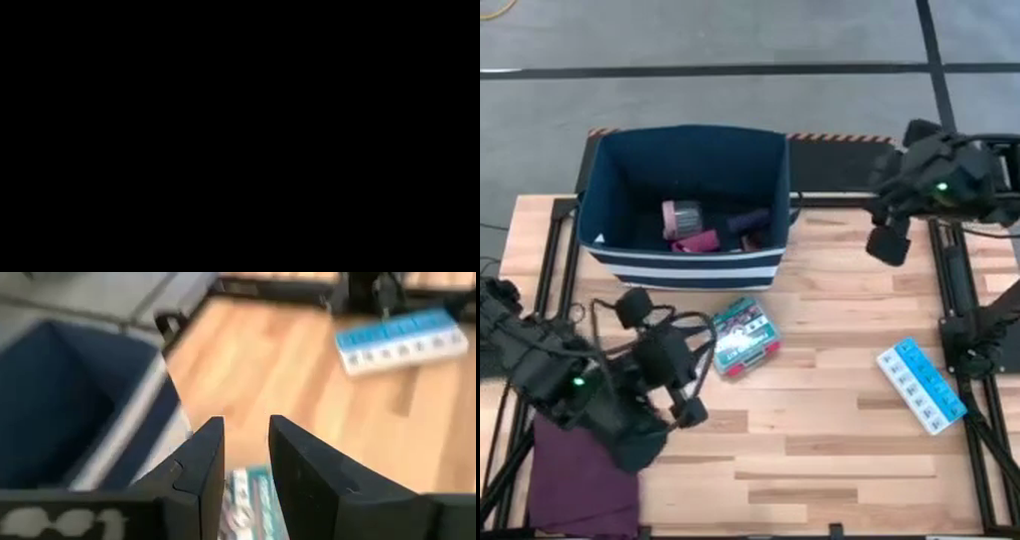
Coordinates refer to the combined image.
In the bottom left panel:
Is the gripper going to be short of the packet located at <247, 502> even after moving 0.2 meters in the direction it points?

Yes.

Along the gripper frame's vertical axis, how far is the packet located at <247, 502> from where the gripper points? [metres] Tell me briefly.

Looks like 0.258 meters down.

